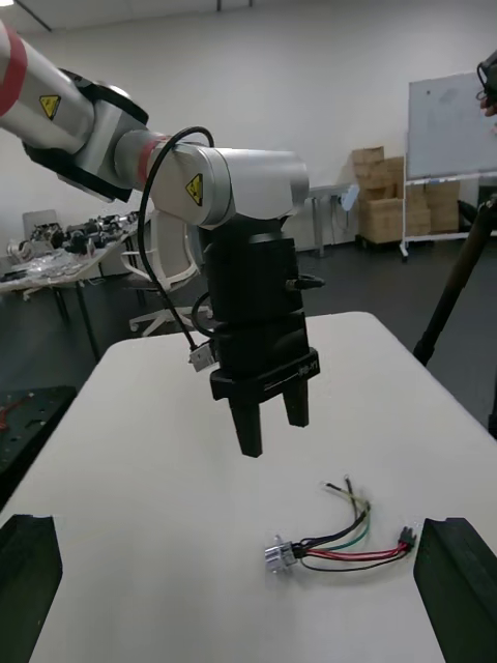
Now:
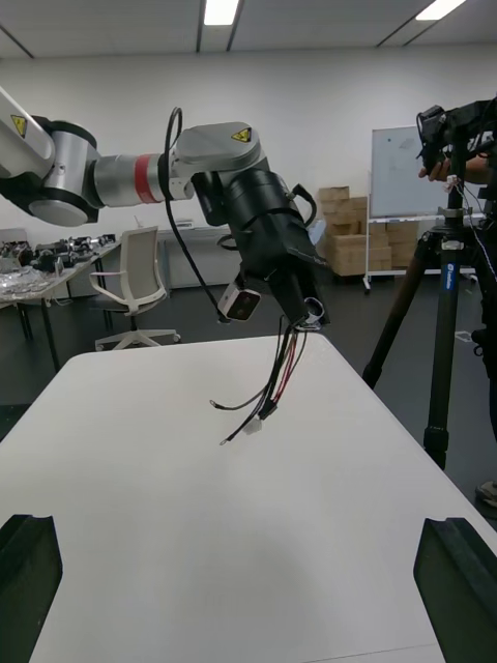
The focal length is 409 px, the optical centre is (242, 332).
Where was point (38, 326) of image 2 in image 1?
[74, 307]
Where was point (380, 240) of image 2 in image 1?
[418, 203]
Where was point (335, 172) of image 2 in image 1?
[369, 132]
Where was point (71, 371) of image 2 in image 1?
[112, 360]
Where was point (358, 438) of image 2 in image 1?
[426, 434]
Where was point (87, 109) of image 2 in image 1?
[108, 82]
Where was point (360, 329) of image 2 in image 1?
[399, 299]
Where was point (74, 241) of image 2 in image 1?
[103, 220]
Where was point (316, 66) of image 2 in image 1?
[346, 15]
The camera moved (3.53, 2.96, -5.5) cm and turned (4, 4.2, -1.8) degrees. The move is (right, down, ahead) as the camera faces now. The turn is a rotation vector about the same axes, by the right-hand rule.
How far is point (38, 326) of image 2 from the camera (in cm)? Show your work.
In image 1: (74, 307)
Lens distortion: small
Corrected for the turn = (74, 307) rotated by (-4, -4.2, 1.8) degrees = (39, 329)
Parallax in y = 329 - 326 = 3 px, too small to triangulate
Depth by eye: about 419.8 cm
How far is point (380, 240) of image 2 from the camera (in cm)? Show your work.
In image 1: (418, 203)
Lens distortion: small
Corrected for the turn = (418, 203) rotated by (-4, -4.2, 1.8) degrees = (384, 242)
Parallax in x = 384 - 380 = 4 px, too small to triangulate
Depth by eye: about 478.1 cm
